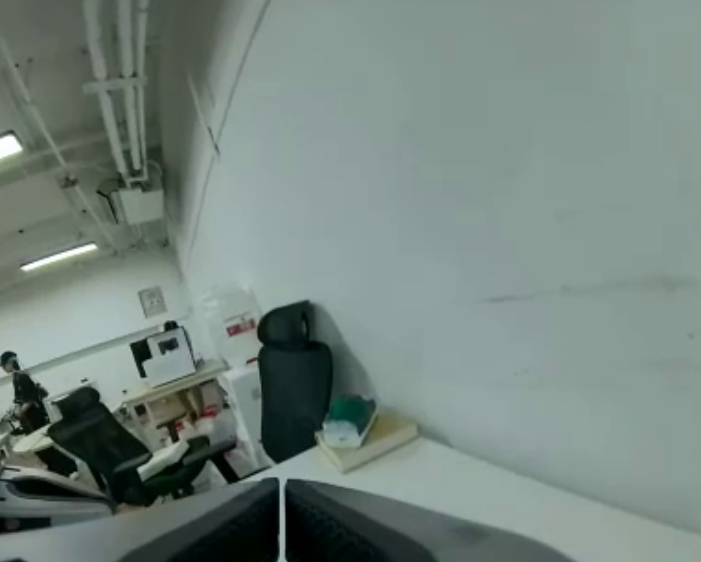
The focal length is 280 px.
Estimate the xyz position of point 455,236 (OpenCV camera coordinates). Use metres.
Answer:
(0.200, -0.087, 0.553)

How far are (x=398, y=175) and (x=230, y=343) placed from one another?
1251 mm

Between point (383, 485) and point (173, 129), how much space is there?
3.14 metres

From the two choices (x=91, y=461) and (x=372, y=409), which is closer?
(x=372, y=409)

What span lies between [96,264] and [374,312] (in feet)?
19.64

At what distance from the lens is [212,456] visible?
958 mm

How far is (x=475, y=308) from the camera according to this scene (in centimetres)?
53.8

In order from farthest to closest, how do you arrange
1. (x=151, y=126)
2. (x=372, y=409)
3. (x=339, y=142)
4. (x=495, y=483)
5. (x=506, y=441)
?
(x=151, y=126) > (x=339, y=142) > (x=372, y=409) > (x=506, y=441) > (x=495, y=483)

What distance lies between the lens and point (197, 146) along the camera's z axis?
1.84m

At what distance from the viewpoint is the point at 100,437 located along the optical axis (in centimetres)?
106.1

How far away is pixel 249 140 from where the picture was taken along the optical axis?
117.5 centimetres

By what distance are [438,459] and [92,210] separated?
4381 millimetres

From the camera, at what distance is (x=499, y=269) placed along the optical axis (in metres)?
0.49

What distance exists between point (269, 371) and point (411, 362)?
680mm

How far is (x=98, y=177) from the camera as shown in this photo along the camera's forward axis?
2.54 meters

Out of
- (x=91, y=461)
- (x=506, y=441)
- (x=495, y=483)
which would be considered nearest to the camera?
(x=495, y=483)

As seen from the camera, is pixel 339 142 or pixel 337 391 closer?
pixel 339 142

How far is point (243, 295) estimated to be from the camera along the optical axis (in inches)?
61.20

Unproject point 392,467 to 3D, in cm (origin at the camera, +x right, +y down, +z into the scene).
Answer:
(11.0, 39.2, 52.8)

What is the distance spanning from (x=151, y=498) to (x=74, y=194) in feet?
13.78

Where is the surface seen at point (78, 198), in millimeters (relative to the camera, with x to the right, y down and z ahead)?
(-3759, -1485, 2914)

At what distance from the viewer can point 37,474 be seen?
0.11 m

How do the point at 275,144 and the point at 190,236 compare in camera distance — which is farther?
the point at 190,236
